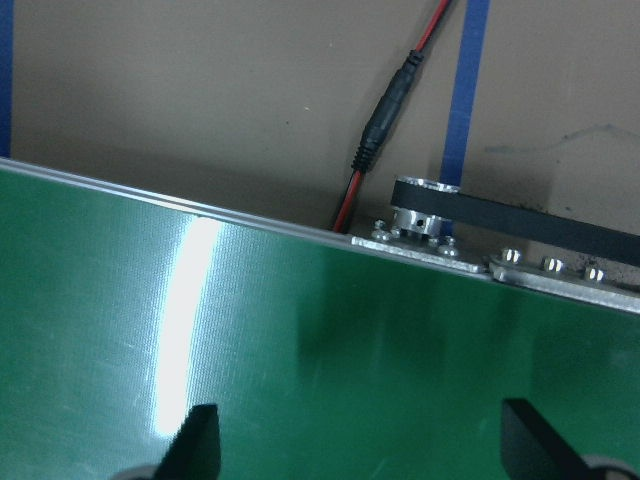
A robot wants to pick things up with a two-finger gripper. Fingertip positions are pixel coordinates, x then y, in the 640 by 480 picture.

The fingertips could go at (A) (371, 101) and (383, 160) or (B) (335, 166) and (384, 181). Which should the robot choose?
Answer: B

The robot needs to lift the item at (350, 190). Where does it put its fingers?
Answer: [[347, 115], [408, 145]]

